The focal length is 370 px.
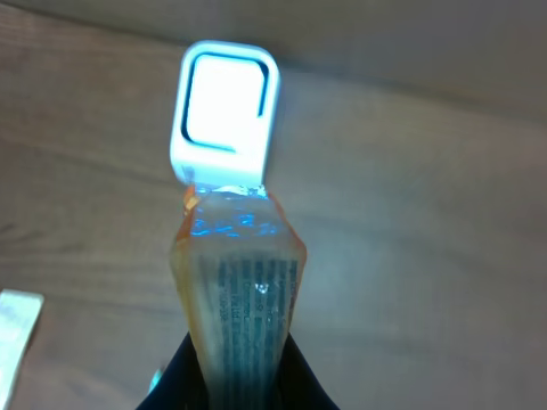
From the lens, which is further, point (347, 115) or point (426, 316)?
point (347, 115)

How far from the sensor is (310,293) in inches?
14.40

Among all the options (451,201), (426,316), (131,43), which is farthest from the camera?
(131,43)

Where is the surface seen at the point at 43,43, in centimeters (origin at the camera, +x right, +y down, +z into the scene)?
(-28.5, -20.0, 43.4)

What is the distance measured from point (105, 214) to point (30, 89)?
0.621 feet

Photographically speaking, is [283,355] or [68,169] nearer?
[283,355]

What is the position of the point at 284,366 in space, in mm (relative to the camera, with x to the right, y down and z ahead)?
(2, 30, 69)

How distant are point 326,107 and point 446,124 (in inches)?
5.02

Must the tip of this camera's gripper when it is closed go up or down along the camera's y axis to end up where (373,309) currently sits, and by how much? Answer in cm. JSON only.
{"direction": "down", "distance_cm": 6.6}

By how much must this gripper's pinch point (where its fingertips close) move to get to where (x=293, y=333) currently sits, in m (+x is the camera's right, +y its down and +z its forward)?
(0.026, 0.089, 0.262)

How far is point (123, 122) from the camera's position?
409 mm

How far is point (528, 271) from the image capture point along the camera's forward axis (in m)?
0.370

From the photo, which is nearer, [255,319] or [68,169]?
[255,319]

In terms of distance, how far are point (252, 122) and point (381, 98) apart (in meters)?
0.168

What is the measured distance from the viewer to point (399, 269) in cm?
37.1

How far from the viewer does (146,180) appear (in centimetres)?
39.2

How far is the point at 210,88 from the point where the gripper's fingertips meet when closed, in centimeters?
27.3

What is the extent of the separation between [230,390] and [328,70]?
0.398 meters

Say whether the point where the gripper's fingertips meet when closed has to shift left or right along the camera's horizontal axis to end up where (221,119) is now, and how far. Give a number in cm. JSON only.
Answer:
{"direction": "left", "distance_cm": 3.9}

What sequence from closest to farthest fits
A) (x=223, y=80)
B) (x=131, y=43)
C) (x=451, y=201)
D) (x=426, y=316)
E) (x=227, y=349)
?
(x=227, y=349)
(x=223, y=80)
(x=426, y=316)
(x=451, y=201)
(x=131, y=43)

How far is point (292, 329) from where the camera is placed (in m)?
0.358

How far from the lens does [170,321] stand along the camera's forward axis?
1.177 ft

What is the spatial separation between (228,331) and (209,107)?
0.286 meters

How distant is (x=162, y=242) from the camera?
1.236ft

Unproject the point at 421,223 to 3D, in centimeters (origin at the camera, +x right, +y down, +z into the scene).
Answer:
(14.7, 1.9, 38.1)

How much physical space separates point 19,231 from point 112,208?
4.11 inches

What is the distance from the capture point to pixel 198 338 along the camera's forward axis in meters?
0.068
